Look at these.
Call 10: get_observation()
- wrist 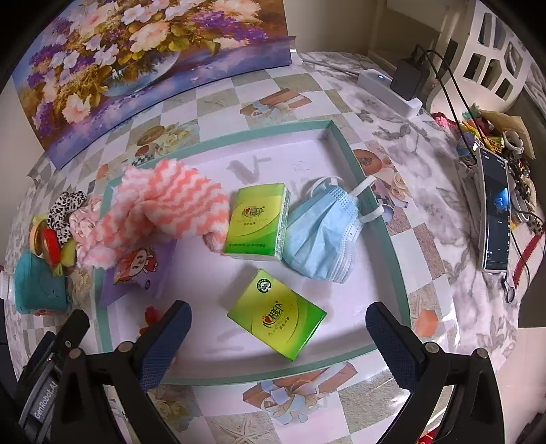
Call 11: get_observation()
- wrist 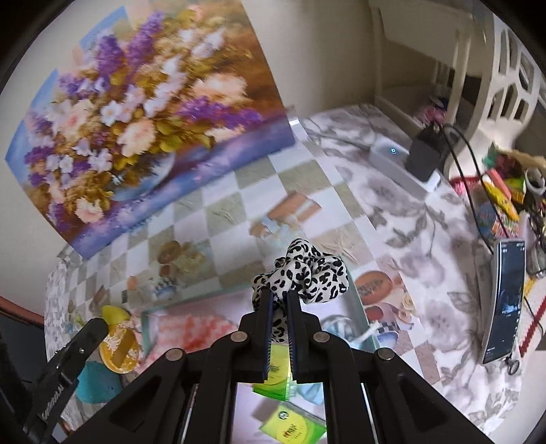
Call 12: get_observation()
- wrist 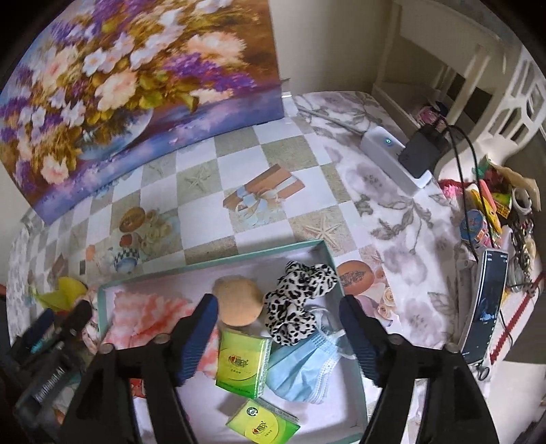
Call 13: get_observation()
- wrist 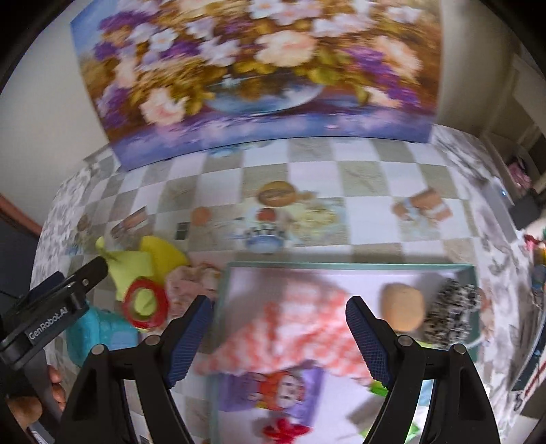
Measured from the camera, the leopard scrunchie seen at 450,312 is 0.141m away.
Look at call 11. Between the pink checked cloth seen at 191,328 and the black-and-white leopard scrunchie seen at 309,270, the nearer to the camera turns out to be the black-and-white leopard scrunchie.
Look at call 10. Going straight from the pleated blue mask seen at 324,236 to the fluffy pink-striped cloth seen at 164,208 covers 0.140m.
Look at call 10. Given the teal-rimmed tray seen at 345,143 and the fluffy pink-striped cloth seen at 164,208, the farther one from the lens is the teal-rimmed tray.
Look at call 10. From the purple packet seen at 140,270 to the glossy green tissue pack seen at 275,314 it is 0.121m.
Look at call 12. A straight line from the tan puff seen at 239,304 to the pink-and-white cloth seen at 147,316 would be 0.097m long.
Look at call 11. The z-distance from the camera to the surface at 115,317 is 0.263m.
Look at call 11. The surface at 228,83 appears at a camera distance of 0.247m.
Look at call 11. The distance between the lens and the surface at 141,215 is 0.364m.
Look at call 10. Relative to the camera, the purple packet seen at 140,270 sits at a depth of 0.153m.
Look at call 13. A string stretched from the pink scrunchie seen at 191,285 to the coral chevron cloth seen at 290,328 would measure 0.118m.
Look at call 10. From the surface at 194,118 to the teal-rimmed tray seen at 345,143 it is 0.221m.
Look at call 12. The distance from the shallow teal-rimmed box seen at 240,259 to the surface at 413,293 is 0.210m.
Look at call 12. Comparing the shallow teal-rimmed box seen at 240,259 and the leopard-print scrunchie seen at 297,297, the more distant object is the shallow teal-rimmed box.
